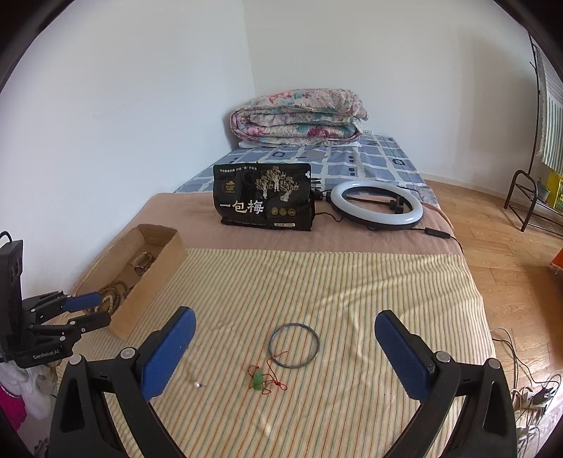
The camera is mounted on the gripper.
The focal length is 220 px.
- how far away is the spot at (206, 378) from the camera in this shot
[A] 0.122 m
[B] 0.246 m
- [B] 0.246 m
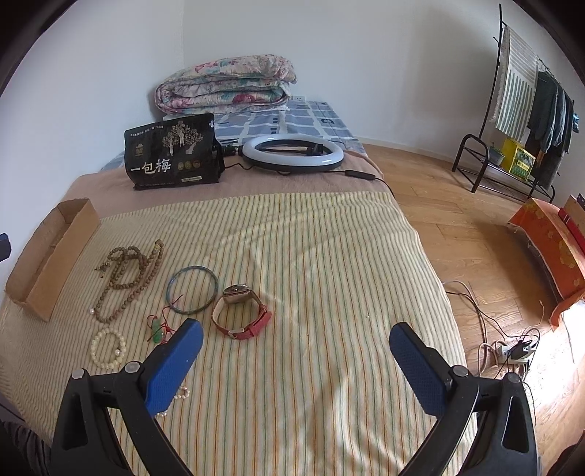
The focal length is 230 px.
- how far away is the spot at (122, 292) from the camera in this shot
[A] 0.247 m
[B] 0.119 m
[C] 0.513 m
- [A] 0.247 m
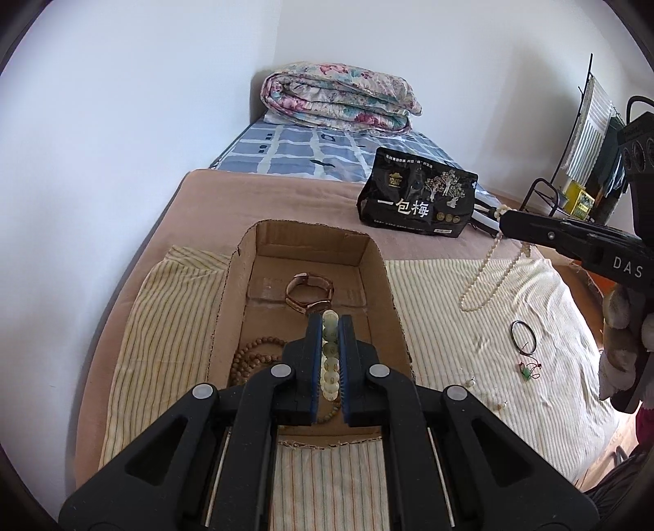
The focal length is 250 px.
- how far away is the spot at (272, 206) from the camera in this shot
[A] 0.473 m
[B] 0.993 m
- [A] 0.473 m
